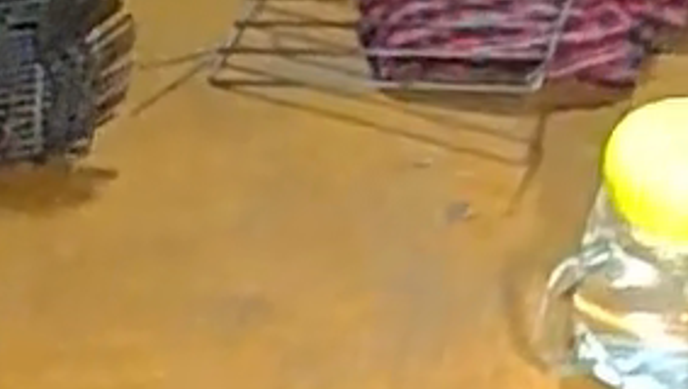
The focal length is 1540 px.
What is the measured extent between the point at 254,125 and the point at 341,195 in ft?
0.251

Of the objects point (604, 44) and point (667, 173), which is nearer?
point (667, 173)

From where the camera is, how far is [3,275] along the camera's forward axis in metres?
0.720

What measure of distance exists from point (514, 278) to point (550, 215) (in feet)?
0.153

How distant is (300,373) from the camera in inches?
25.93

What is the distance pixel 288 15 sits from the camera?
33.10 inches

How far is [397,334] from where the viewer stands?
66.9cm

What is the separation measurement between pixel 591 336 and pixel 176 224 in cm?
22.0

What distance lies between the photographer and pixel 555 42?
75.0cm

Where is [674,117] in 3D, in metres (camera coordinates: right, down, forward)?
(0.128, -0.030, 0.588)

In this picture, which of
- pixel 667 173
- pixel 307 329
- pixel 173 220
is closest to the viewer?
pixel 667 173

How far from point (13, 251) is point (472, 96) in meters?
0.235

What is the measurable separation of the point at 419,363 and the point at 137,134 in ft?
0.733

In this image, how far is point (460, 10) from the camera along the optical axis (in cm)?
78.8

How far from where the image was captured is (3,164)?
76.3 centimetres

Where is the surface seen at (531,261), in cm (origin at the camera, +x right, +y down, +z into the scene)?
(8.4, 3.0, 68.6)

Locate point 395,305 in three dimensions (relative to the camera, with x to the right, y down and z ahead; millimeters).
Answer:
(23, 49, 683)

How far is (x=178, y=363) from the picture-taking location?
0.670m

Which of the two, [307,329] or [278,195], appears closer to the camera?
[307,329]

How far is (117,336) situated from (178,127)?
0.509 ft

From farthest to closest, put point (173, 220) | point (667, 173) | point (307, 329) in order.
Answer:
1. point (173, 220)
2. point (307, 329)
3. point (667, 173)

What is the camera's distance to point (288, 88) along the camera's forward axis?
814 mm
